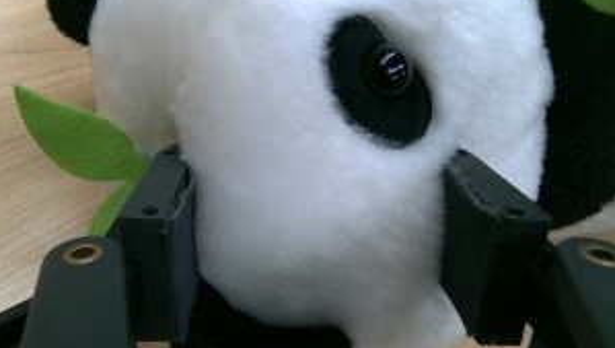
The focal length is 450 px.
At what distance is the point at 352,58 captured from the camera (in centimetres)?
9.8

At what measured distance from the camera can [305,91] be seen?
96 millimetres

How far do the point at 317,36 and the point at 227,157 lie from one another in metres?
0.03

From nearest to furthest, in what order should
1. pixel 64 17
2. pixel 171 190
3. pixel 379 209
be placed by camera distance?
1. pixel 171 190
2. pixel 379 209
3. pixel 64 17

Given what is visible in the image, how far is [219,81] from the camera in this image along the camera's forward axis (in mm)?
99

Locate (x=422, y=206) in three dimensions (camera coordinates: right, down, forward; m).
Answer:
(0.022, 0.006, 0.090)

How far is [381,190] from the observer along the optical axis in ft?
0.33

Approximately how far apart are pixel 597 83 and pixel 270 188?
3.29 inches

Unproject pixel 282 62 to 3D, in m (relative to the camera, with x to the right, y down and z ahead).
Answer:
(-0.005, -0.024, 0.095)

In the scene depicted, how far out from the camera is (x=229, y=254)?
4.01 inches

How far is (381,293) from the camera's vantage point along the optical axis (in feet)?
0.35

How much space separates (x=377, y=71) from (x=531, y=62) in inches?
1.48

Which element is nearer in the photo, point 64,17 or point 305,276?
point 305,276

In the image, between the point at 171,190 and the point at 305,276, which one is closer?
the point at 171,190

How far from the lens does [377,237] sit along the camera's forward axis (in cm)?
10.3

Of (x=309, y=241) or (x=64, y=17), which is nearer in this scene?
(x=309, y=241)

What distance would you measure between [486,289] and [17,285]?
118mm

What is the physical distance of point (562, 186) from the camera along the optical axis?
12.4cm

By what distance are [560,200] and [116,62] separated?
12.7cm

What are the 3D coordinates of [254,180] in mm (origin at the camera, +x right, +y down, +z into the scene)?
(-12, 1, 99)

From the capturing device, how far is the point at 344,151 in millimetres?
98

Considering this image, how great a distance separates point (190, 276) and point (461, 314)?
5.2cm

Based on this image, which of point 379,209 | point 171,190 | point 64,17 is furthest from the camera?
point 64,17
